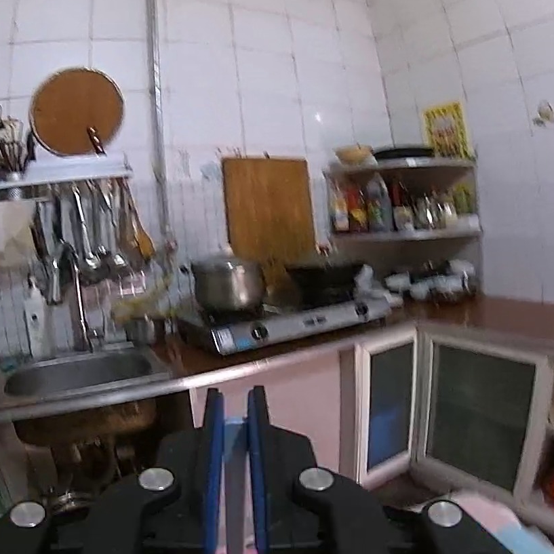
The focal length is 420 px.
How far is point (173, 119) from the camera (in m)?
1.63
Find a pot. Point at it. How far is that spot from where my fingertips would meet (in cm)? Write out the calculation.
Where the fingertips would meet: at (236, 404), depth ~ 12.9 cm
Pot: at (229, 283), depth ~ 135.0 cm
Forward = object depth - fingertip depth = 135.0 - 12.9 = 122.1 cm
Right of the fingertips ~ -1.4 cm
Down from the fingertips ~ -5.6 cm
Straight-line distance = sqrt(forward**2 + right**2 + down**2) = sqrt(122.1**2 + (-1.4)**2 + (-5.6)**2) = 122.2 cm
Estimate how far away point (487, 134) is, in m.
1.62
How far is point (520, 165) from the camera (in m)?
1.49
